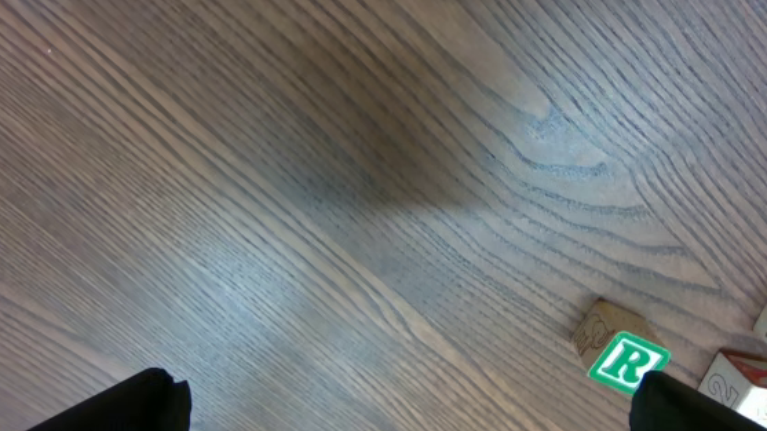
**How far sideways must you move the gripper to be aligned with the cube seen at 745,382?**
Something like 0.177 m to the right.

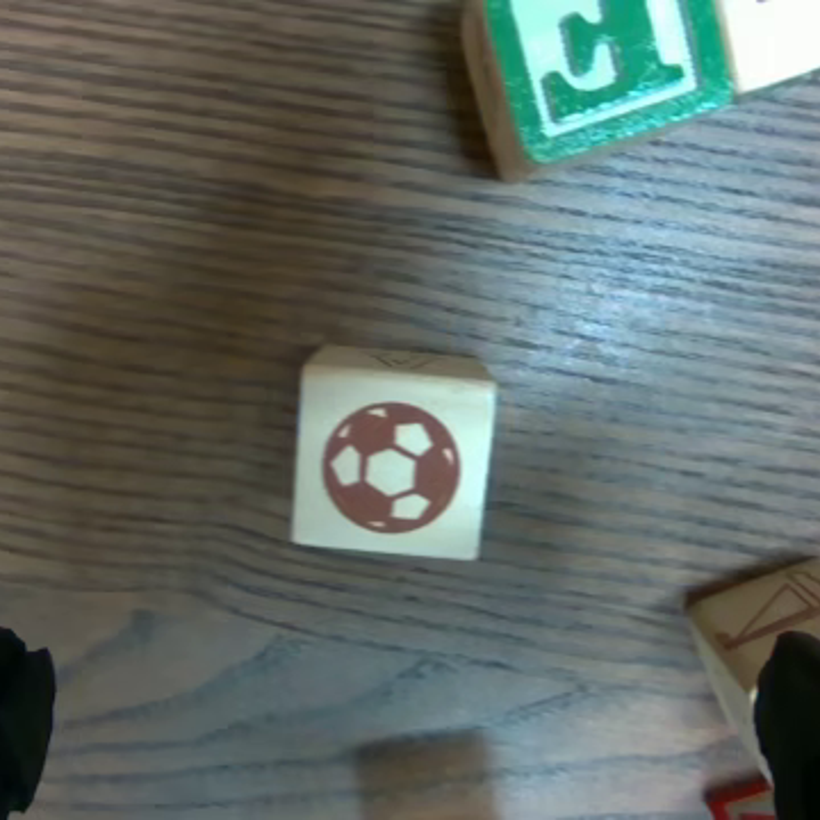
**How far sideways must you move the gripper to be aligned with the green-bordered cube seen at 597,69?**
Something like 0.031 m to the right.

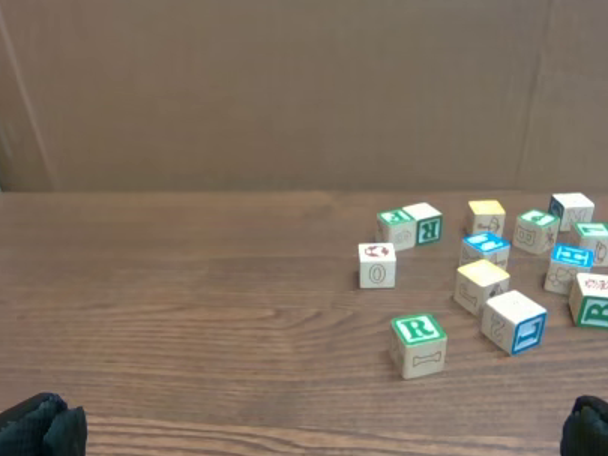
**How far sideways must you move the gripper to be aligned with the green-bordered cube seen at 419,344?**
Something like 0.075 m to the right.

